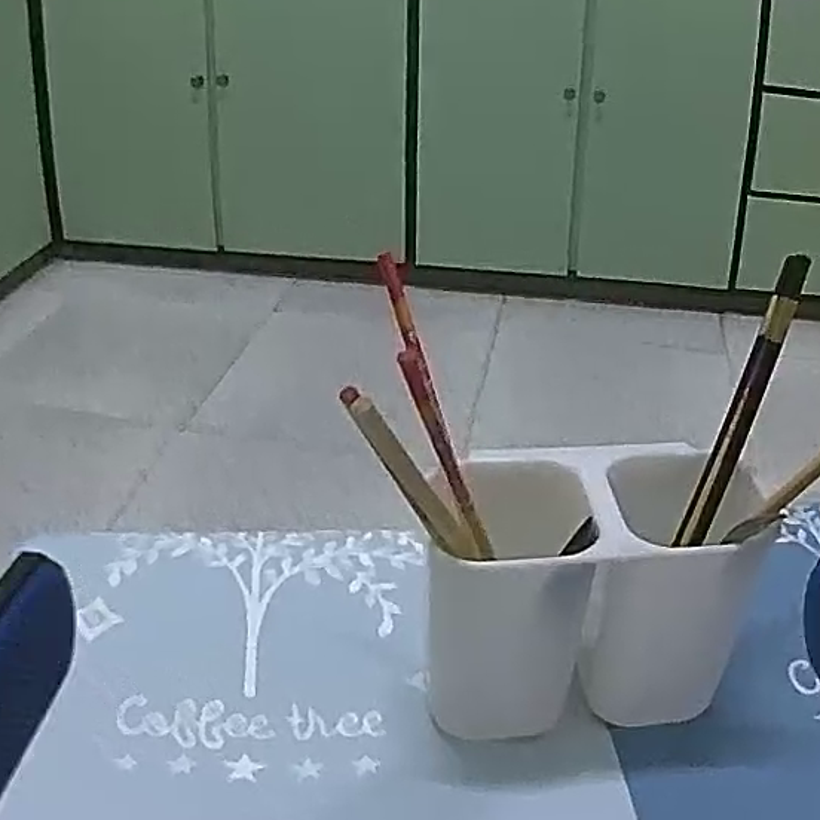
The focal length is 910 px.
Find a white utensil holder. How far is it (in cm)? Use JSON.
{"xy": [508, 620], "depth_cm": 35.8}
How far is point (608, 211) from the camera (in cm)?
198.7
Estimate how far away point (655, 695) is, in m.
0.395
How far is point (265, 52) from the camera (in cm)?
196.6
